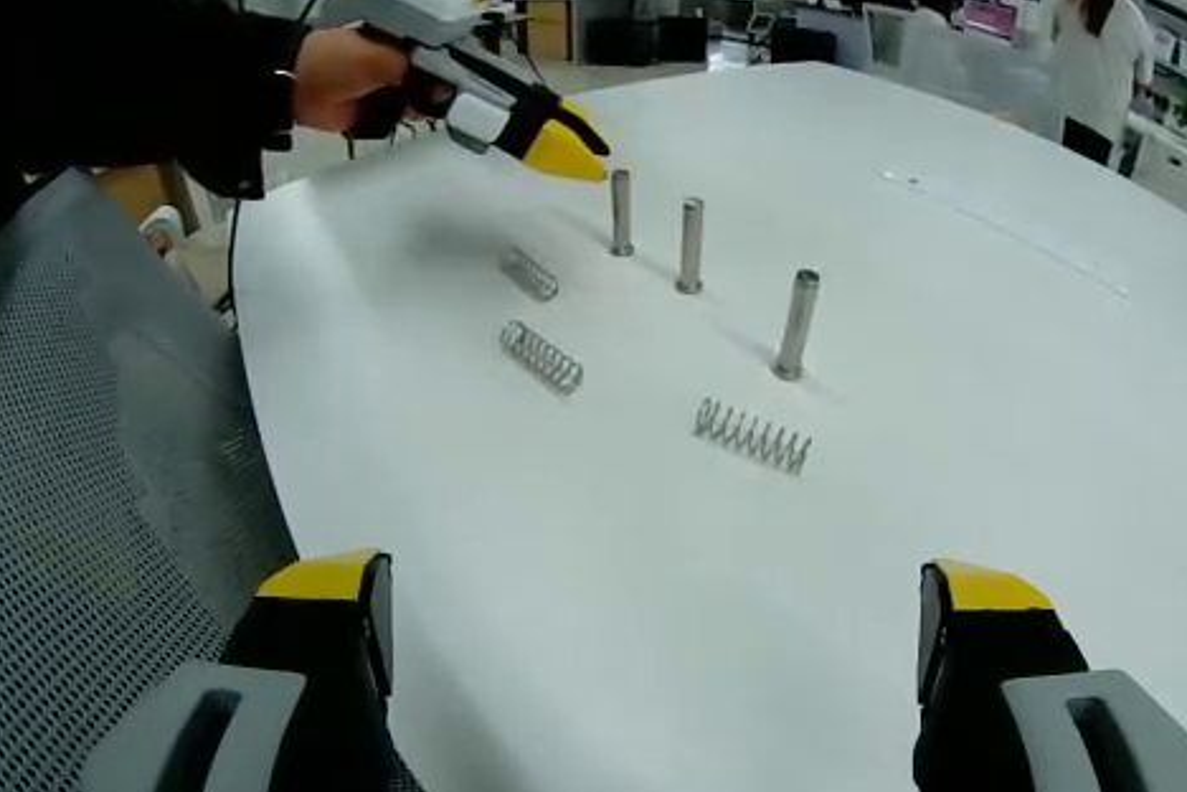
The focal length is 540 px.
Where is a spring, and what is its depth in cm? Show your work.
Location: (767, 442)
Opposite edges: (699, 416), (805, 457)
Size in pixels = sqrt((805 - 699)^2 + (457 - 416)^2) = 114 px
Physical size: about 5.2 cm
Distance = focal length * physical size / size in pixels = 540 * 5.2 / 114 = 24.6 cm
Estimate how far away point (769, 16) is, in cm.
445.8
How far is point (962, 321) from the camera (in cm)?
31.0
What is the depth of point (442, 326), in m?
0.301
